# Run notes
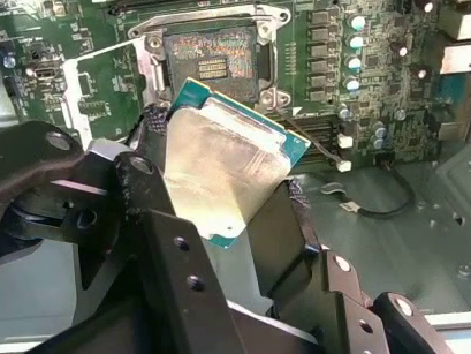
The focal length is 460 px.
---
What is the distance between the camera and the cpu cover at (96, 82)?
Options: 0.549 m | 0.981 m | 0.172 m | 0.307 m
0.307 m
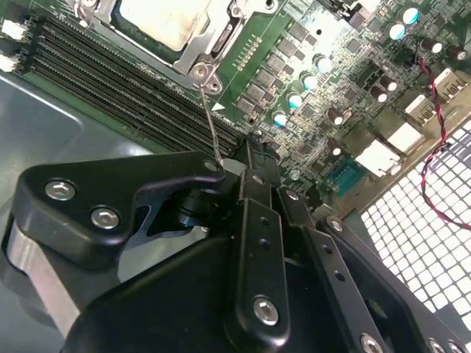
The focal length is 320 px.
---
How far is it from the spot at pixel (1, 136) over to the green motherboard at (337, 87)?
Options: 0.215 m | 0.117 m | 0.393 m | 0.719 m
0.215 m
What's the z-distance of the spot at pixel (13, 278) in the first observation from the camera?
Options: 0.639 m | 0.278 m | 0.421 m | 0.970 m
0.278 m
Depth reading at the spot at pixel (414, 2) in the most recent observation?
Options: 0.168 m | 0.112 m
0.168 m
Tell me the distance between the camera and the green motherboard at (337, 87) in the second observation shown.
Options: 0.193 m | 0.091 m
0.193 m
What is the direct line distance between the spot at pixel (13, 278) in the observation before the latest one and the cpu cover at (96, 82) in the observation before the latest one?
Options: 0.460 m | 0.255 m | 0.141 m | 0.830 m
0.141 m
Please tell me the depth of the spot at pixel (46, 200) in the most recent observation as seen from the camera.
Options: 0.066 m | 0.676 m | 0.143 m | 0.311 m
0.066 m
